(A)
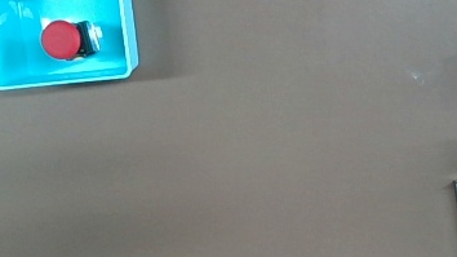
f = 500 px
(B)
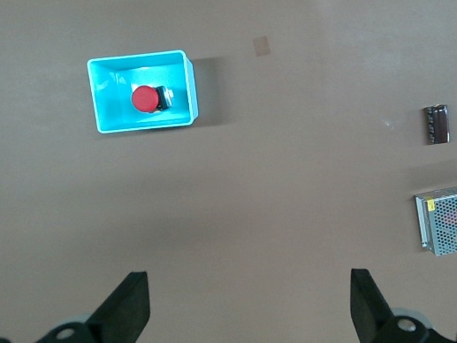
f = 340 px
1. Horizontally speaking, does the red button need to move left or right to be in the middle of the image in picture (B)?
Right.
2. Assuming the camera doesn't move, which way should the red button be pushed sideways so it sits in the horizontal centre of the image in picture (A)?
Right.
